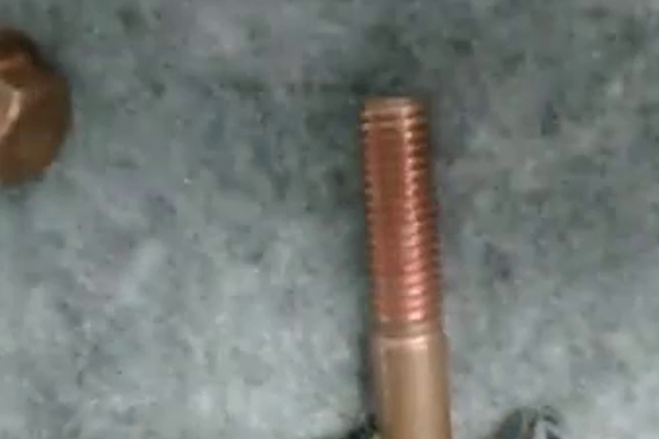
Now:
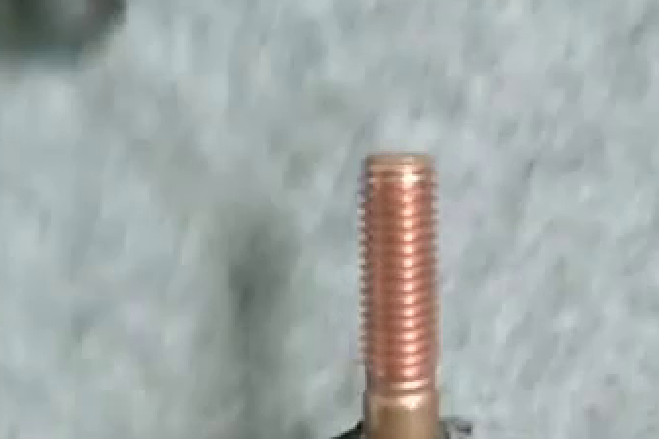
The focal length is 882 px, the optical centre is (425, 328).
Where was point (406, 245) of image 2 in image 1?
moved
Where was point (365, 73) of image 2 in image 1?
out of view
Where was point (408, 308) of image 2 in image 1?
moved
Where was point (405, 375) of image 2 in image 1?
moved
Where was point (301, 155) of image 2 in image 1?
out of view
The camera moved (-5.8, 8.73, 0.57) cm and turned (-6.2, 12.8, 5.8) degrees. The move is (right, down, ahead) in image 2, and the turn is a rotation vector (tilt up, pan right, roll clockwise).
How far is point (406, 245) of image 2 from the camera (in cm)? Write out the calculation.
In image 1: it moved, so can't triangulate
Depth by eye ≈ 11.1 cm
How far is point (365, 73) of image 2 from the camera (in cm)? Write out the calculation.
In image 1: out of view, so can't triangulate
Depth by eye ≈ 13.4 cm
